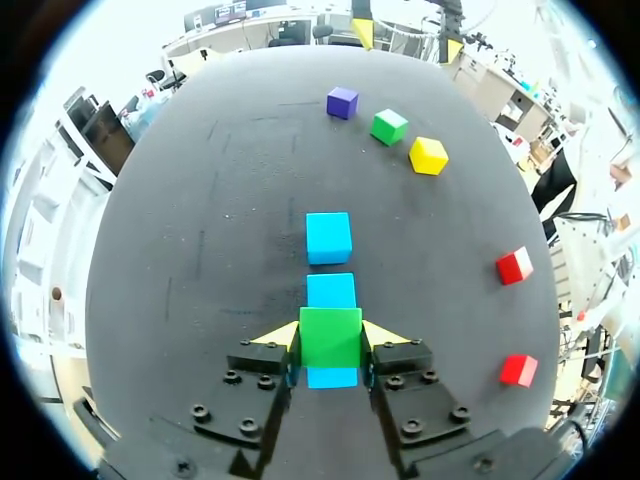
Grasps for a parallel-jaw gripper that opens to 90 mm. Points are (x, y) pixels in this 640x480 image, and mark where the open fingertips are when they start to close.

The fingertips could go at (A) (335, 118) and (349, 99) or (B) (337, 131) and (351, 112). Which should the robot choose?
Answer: A

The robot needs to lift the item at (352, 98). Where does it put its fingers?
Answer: [[324, 102], [360, 114]]

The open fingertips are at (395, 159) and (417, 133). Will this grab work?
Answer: No

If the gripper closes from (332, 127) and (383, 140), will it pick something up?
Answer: No

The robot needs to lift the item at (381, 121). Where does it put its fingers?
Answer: [[363, 125], [411, 140]]

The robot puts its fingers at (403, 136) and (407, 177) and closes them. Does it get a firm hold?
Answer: No

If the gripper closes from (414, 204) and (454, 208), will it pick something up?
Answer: No

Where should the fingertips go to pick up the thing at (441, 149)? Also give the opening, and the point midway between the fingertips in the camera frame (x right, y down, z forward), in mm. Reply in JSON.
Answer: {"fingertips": [[408, 166], [445, 171]], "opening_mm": 50, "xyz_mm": [110, -84, 206]}

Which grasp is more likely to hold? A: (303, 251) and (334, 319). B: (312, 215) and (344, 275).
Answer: B

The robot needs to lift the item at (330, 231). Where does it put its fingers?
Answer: [[294, 245], [359, 243]]

